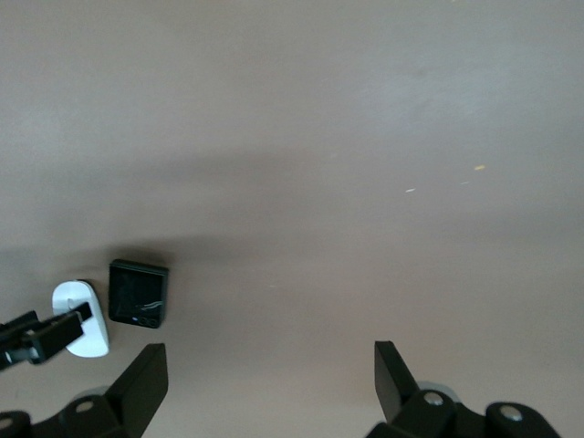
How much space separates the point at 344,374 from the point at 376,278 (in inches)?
5.73

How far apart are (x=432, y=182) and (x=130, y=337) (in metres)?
0.44

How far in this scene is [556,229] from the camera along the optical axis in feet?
1.36

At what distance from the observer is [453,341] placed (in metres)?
0.46

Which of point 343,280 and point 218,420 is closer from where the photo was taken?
point 343,280

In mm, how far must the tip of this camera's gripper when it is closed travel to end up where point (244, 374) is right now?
361

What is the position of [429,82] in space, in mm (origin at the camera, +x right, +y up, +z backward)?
(146, 149, -380)

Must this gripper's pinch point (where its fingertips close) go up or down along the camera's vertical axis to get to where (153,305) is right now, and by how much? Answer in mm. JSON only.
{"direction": "down", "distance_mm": 48}

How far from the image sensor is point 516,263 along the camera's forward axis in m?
0.43

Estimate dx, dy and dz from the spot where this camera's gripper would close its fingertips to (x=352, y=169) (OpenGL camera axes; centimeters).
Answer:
(7.8, 11.9, -24.4)

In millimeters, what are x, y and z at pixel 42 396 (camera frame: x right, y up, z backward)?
(-370, -259, -515)

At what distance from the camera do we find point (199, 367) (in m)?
0.49

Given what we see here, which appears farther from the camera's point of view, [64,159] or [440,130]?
[64,159]

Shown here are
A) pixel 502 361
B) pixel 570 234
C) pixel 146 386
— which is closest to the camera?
pixel 146 386

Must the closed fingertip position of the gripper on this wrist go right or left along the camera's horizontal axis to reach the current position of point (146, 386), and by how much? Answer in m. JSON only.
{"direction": "left", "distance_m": 0.043}

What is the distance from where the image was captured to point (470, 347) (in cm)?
45.7

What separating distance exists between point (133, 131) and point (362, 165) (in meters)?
0.27

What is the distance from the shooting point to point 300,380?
0.48m

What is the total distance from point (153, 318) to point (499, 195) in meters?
0.45

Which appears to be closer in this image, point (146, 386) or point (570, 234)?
point (146, 386)

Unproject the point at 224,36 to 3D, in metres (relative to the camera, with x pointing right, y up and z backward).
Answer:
(-0.076, 0.198, -0.379)

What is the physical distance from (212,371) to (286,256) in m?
0.20

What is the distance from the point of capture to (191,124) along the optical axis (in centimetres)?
40.4

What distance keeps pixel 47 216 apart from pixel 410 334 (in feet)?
1.59

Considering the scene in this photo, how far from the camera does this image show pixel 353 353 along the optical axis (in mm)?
468

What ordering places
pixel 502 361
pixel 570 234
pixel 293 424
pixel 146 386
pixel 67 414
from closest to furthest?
pixel 67 414, pixel 146 386, pixel 570 234, pixel 502 361, pixel 293 424

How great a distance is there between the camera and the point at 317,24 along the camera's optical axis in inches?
14.61
